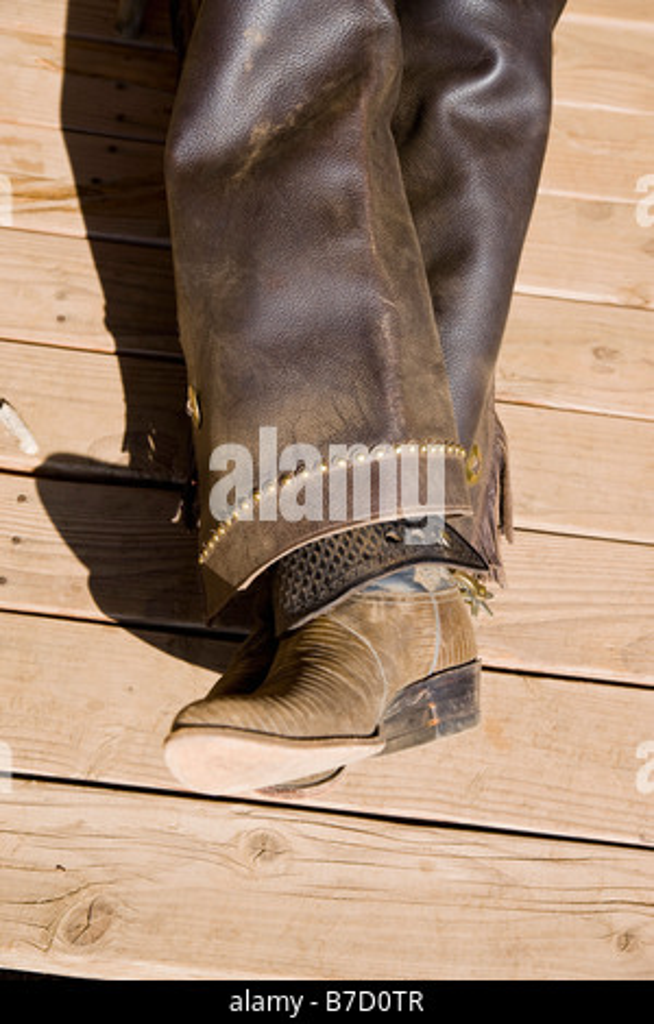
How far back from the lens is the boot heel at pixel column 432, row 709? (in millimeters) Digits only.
1106
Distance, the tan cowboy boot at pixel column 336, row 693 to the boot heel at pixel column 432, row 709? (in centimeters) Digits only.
13.3
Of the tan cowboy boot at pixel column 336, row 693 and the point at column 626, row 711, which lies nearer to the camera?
tan cowboy boot at pixel column 336, row 693
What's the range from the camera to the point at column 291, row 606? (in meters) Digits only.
1.054
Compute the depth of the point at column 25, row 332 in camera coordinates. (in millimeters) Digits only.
1373
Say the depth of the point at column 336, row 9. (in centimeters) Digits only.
106.5
